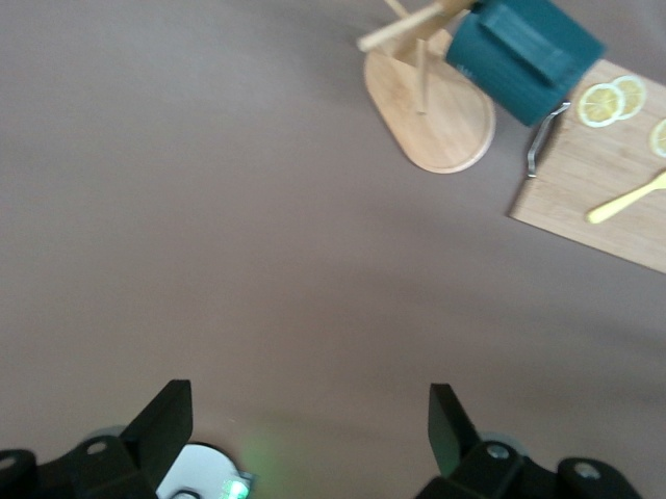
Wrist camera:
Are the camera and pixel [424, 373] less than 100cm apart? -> yes
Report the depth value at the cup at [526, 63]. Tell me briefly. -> 29.2cm, roughly.
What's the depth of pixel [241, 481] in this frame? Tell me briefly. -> Depth: 73.7cm.
